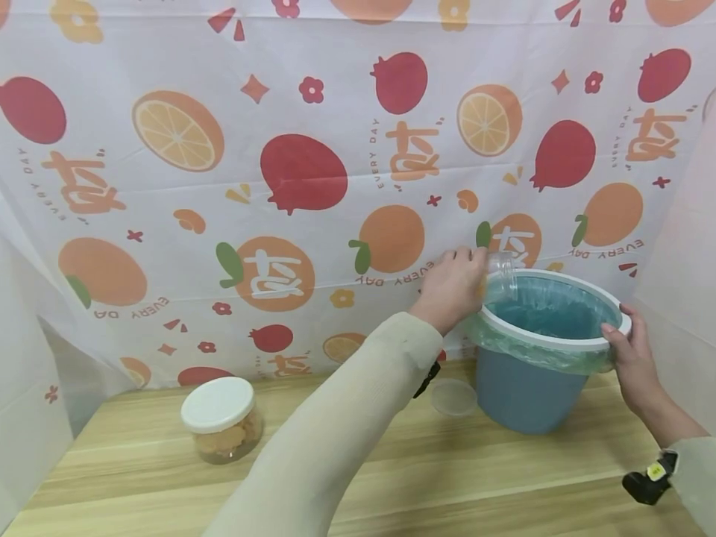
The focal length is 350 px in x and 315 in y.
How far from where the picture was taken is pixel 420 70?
0.449 metres

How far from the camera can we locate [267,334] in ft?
2.119

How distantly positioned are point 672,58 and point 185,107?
0.689 m

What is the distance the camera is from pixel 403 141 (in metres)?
0.491

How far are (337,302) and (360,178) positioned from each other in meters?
0.238

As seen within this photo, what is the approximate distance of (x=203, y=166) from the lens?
18.89 inches

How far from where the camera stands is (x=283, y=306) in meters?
0.610

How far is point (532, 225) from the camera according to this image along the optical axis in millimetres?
604

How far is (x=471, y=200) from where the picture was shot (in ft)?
1.800

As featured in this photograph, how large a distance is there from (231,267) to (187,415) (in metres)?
0.243

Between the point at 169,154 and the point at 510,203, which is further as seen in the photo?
the point at 510,203

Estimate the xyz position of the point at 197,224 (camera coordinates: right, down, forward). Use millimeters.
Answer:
(-223, -69, 517)

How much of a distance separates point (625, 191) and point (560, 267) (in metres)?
0.187

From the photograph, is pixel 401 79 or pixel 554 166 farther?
pixel 554 166

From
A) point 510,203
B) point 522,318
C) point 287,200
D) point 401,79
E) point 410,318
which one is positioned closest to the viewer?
point 410,318

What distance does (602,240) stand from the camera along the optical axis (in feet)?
2.111

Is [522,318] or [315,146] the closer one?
[315,146]

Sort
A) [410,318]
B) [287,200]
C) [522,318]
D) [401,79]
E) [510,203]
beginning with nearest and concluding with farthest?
[410,318] < [401,79] < [287,200] < [510,203] < [522,318]

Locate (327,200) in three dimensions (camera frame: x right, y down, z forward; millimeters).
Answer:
(-44, -110, 517)

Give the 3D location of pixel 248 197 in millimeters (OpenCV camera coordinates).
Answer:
(-151, -110, 505)

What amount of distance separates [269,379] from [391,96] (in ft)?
1.982

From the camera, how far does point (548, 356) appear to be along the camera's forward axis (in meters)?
0.447

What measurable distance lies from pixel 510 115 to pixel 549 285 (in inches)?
13.29
